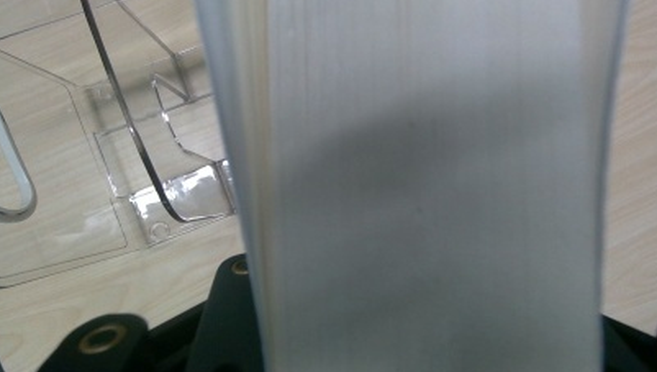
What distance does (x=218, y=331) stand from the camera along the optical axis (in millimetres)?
64

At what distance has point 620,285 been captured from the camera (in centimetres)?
30.7

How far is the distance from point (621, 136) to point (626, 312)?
0.15 metres

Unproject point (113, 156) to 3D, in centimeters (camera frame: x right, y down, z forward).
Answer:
(-17.8, -2.4, 29.6)

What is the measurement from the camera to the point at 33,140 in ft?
0.96

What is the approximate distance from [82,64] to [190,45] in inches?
3.54

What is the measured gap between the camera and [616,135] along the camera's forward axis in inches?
12.18

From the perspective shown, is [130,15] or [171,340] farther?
[130,15]

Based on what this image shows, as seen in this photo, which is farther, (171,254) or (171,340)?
(171,254)

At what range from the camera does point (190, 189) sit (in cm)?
29.8

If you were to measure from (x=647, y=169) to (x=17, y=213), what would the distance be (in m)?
0.47

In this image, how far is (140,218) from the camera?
0.30 metres

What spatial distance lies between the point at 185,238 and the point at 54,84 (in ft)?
0.55

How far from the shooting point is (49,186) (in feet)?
0.96

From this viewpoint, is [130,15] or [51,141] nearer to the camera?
[130,15]

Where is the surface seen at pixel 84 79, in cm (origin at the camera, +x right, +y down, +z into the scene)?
(-20.2, -8.8, 29.6)

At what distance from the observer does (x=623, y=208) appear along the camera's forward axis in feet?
1.01
